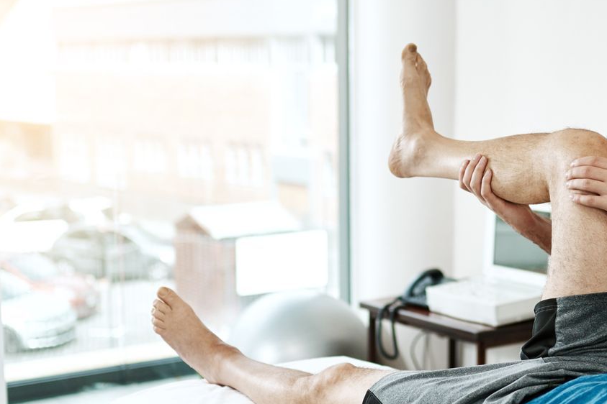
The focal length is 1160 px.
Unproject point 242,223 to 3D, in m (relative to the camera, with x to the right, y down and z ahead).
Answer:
(-0.21, 0.08, 4.16)

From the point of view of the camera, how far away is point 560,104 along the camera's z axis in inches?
136

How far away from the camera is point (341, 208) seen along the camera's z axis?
4336 millimetres

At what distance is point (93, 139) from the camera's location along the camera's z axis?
3875 millimetres

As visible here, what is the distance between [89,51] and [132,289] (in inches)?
31.4

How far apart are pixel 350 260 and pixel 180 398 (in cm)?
223

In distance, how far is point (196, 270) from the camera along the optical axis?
4.08 m

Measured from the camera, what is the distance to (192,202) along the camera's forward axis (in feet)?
13.3

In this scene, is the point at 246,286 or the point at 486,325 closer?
the point at 486,325

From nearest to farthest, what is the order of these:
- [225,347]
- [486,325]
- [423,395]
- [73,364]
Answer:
[423,395]
[225,347]
[486,325]
[73,364]

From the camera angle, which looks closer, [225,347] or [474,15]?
[225,347]

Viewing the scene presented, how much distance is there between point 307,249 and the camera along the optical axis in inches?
168

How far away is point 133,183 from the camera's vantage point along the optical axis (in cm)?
394

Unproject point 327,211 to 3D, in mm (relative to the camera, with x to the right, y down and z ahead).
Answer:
(92, 36, 4315)

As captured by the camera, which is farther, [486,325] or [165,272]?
[165,272]

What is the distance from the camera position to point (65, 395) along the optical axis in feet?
13.0

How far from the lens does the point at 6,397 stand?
3722 mm

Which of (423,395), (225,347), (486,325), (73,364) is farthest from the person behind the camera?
(73,364)

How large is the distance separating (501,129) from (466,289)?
62 centimetres

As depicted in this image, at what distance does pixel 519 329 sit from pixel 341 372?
1.34m

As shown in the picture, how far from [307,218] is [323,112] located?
1.28 ft

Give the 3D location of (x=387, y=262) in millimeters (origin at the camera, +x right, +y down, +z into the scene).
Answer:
(290, 210, 3989)

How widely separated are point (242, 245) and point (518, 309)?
122 centimetres
